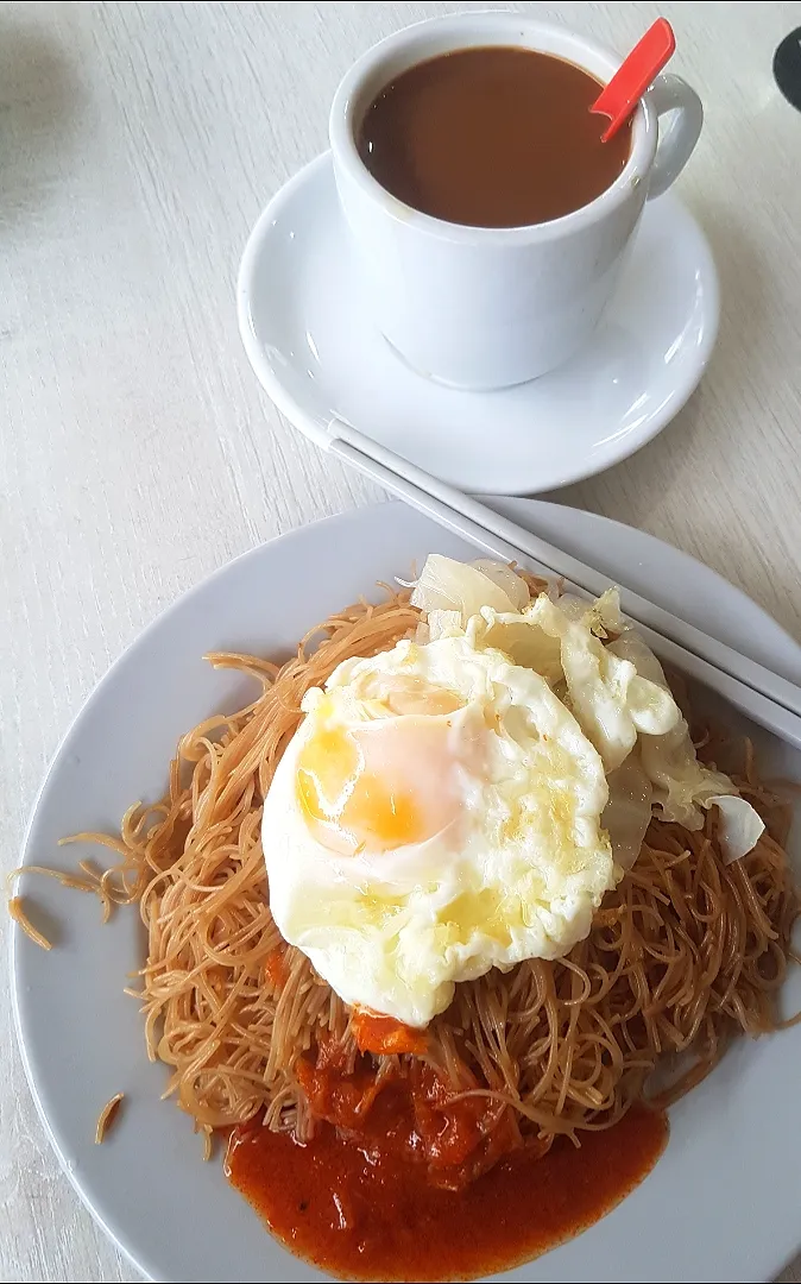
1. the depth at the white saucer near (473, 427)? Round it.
41cm.
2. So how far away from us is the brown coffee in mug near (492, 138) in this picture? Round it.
37cm.
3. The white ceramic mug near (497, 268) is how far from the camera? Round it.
35cm.
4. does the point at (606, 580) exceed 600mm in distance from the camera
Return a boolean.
False
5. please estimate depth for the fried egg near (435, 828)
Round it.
33cm.
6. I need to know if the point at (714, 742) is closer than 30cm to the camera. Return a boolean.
False
